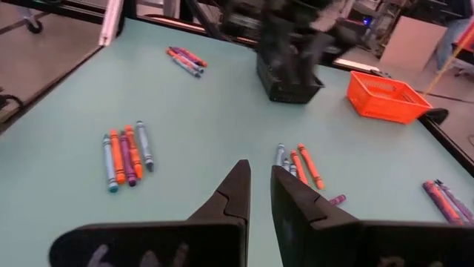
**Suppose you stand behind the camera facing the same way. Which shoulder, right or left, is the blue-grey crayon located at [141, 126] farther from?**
Right

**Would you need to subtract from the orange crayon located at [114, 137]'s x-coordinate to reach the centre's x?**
No

